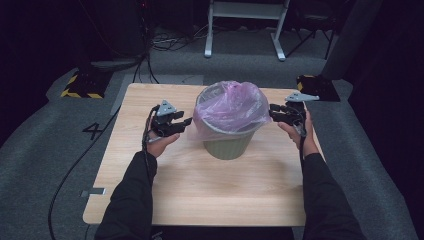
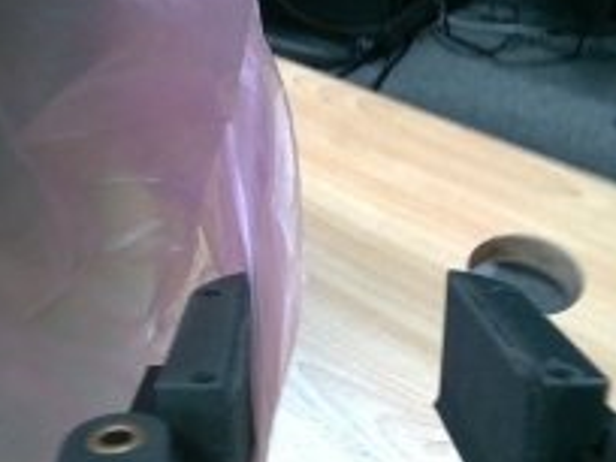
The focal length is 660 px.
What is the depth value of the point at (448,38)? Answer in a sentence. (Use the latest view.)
The estimated depth of the point at (448,38) from the camera is 1.81 m.
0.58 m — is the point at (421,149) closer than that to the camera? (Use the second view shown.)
Yes.
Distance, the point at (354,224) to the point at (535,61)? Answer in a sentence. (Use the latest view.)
The direct distance between the point at (354,224) and the point at (535,61) works out to 1.54 m.
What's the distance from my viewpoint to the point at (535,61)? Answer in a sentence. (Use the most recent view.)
The point at (535,61) has a depth from the camera of 1.70 m.
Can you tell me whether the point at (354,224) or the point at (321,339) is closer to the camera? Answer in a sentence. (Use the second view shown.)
Out of the point at (354,224) and the point at (321,339), closest to the camera is the point at (321,339).
